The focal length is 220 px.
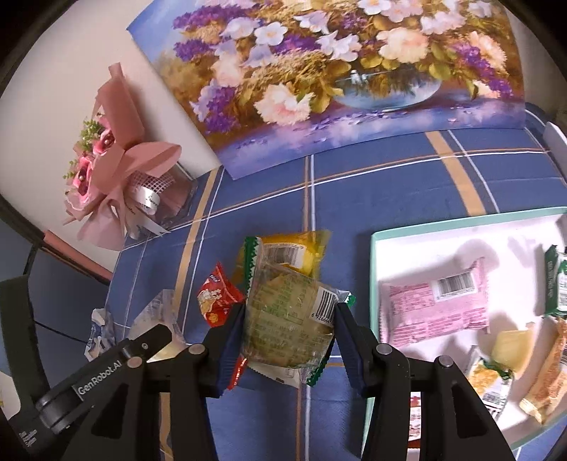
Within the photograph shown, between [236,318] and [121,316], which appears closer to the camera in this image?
[236,318]

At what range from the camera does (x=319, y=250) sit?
22.0cm

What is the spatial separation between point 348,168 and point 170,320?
28.7cm

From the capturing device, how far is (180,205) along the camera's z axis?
42.6 cm

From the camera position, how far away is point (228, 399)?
0.686 ft

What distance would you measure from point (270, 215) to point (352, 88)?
22.3 centimetres

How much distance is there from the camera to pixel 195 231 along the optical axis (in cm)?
38.2

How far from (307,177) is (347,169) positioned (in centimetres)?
6.2

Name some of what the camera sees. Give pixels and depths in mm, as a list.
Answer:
- green-edged packet (287, 319): 112 mm
- blue checked tablecloth (383, 184): 248 mm
- yellow packet (301, 248): 212 mm
- pink packet (436, 308): 134 mm

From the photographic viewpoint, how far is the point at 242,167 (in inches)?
14.61

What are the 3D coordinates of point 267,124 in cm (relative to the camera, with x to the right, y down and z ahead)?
(-3.0, -19.4, 29.9)

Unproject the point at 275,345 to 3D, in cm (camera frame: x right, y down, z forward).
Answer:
(-0.6, 5.0, 10.6)

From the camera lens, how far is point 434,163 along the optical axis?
0.739 ft

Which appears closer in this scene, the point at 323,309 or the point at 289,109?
the point at 323,309

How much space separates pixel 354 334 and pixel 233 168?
367mm

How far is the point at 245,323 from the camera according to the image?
0.354ft

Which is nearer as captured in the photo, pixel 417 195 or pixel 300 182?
pixel 417 195

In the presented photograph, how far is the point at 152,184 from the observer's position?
1.012ft
